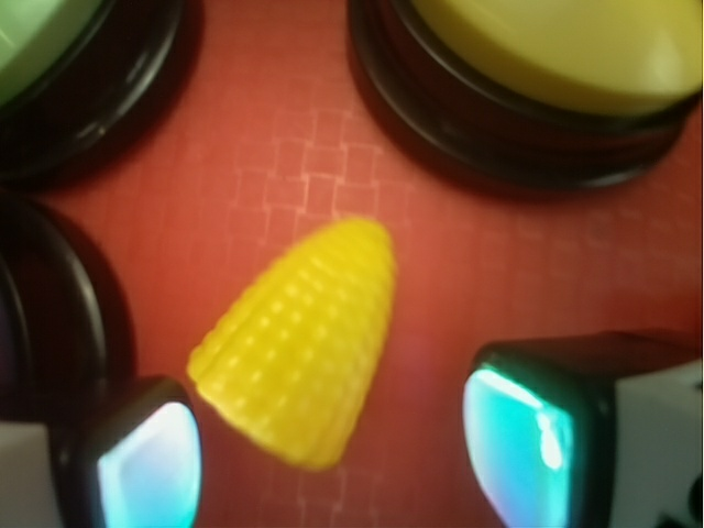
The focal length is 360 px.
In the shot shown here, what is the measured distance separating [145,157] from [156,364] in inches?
1.97

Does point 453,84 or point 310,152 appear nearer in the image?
point 453,84

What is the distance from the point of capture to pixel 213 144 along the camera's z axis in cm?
8.7

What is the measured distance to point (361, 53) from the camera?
76 mm

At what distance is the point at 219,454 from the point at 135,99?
82 millimetres

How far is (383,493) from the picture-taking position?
7.7cm

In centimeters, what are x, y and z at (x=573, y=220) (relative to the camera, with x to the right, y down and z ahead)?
(5.5, -1.1, 8.0)

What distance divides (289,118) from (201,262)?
0.132ft

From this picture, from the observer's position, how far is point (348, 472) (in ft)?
0.254

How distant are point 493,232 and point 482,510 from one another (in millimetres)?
61

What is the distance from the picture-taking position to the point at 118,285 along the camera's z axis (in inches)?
3.31

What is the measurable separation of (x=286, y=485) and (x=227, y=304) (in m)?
0.042

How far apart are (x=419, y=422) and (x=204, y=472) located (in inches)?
1.94

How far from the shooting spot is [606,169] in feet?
0.230

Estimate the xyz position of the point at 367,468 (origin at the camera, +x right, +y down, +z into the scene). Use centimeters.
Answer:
(0.7, 4.3, 7.7)

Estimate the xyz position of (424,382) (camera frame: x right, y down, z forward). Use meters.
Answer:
(0.020, 0.025, 0.079)

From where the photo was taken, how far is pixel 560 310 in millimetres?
78

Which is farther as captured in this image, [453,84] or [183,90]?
[183,90]

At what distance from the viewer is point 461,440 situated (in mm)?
77

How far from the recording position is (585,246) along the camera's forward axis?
0.079 metres
